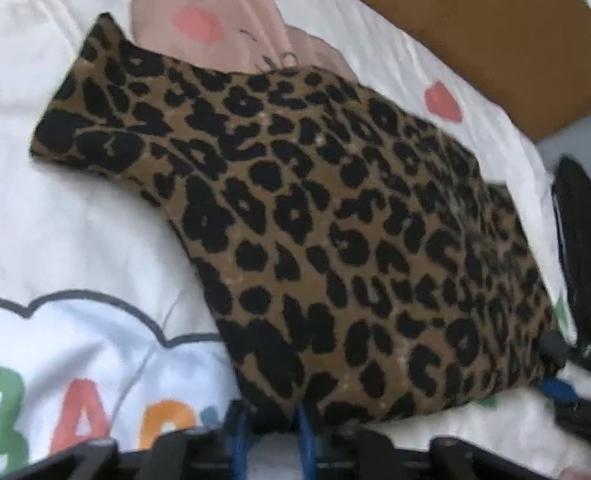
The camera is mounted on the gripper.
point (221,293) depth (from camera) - 0.169 metres
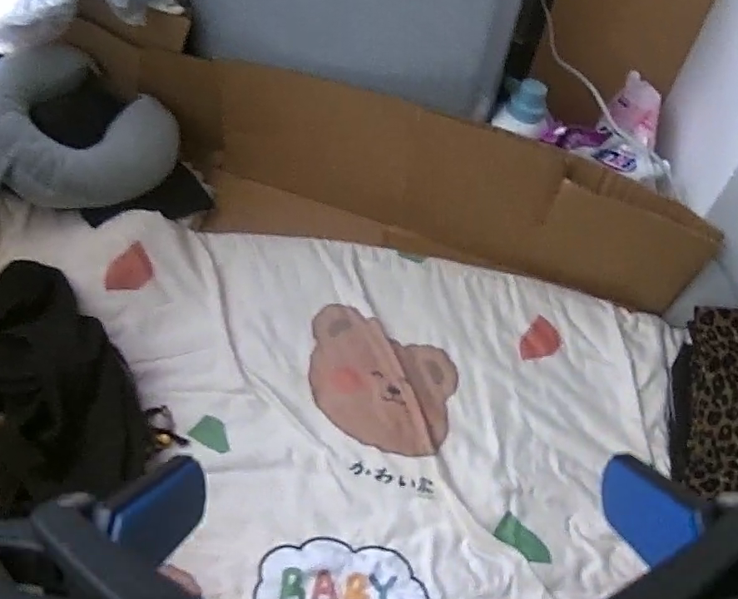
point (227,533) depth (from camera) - 0.630 metres
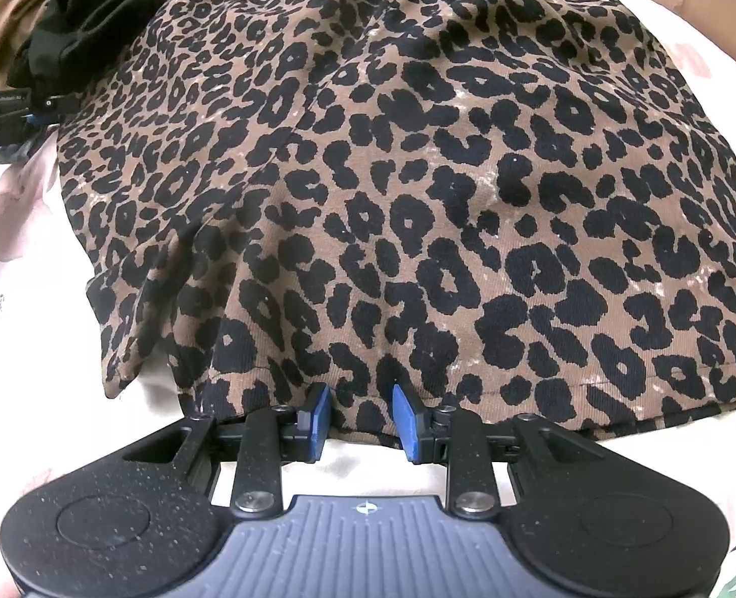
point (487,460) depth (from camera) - 0.069 metres
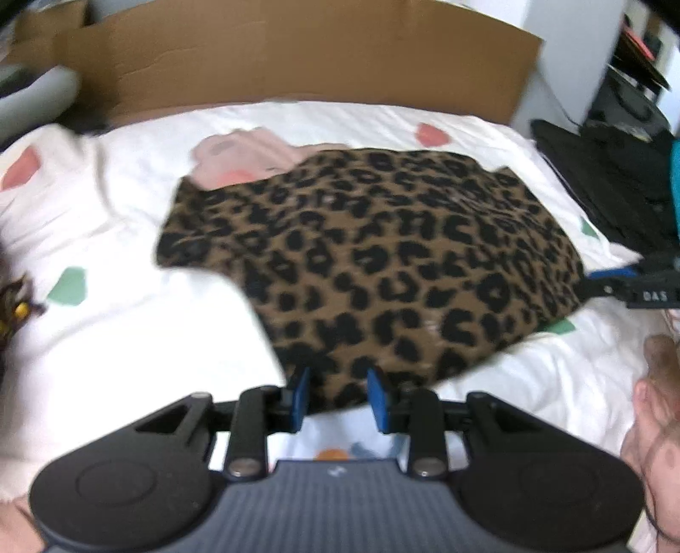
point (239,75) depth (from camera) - 0.406 metres
